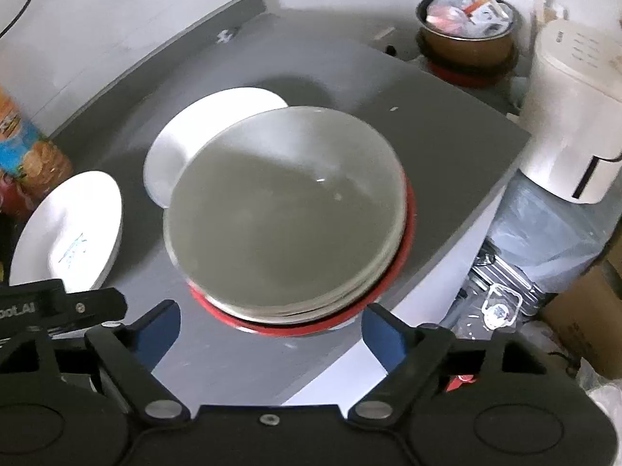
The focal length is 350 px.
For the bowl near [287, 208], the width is 14.6 cm.
